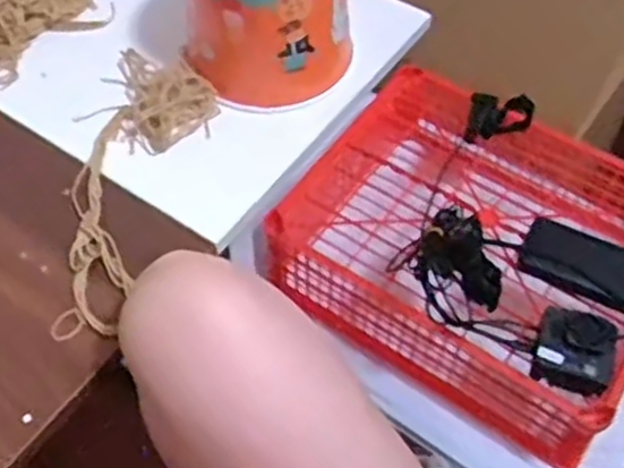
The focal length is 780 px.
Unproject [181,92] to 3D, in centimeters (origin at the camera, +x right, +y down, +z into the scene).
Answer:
(-11.6, -12.6, 68.7)

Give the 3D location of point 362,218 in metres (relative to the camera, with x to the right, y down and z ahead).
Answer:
(0.067, -0.021, 1.016)

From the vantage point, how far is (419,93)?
3.738 feet

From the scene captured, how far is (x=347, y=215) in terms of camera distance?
40.22 inches

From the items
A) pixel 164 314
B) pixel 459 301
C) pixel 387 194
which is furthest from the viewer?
pixel 387 194

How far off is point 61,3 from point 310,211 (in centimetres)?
40.8

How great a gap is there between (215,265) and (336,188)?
548mm

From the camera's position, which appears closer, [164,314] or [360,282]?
[164,314]

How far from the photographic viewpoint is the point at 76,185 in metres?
0.651

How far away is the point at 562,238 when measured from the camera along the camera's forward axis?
0.968 m

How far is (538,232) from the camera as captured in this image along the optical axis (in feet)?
3.204

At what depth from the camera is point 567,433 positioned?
3.008 ft

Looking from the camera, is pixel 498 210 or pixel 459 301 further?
pixel 498 210

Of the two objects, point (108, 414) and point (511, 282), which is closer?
point (108, 414)

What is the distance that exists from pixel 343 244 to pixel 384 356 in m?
0.165

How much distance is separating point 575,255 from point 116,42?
23.57 inches

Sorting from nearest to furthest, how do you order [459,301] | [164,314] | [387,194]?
[164,314] → [459,301] → [387,194]

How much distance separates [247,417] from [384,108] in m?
0.723

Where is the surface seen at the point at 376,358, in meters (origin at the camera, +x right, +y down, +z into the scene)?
(0.086, 0.163, 1.042)

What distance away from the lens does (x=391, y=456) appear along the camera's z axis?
21.79 inches

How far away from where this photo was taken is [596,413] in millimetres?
874

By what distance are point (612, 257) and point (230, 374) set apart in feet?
2.032

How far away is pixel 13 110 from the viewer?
69.9 cm
